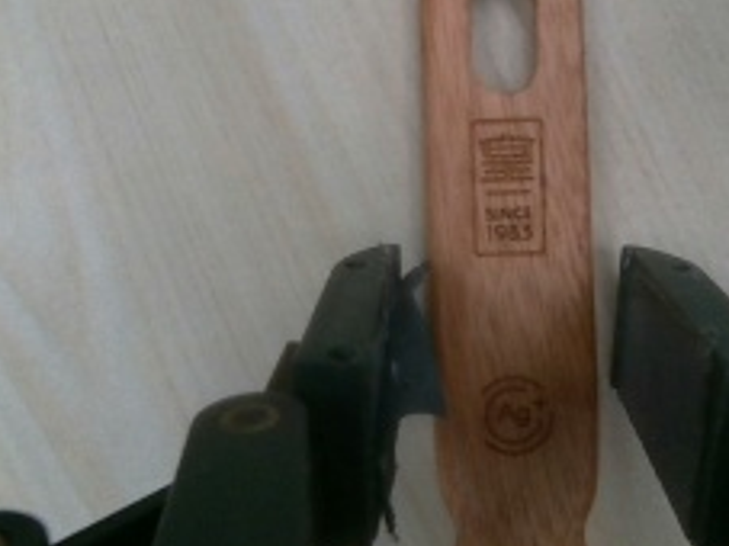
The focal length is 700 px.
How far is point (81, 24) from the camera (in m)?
0.113
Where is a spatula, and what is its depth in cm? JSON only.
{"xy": [509, 239], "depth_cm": 10.4}
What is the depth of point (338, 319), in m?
0.078
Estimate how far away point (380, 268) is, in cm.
9.2
